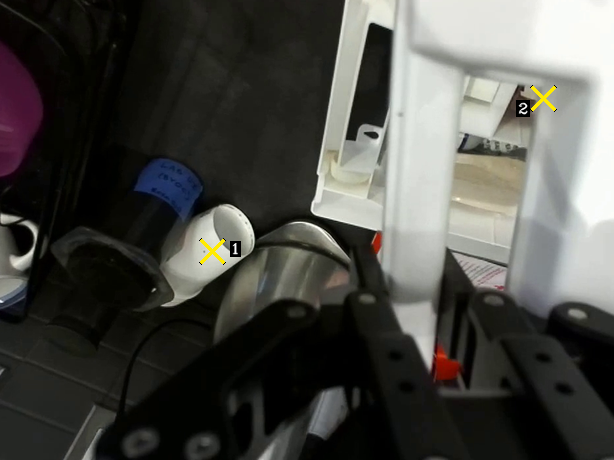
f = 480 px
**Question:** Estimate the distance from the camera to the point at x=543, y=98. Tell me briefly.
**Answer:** Around 121 millimetres.

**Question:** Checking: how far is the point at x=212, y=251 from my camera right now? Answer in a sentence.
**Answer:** I'd estimate 446 millimetres.

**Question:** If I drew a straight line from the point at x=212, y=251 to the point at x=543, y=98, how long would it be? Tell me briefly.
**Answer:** Around 360 millimetres.

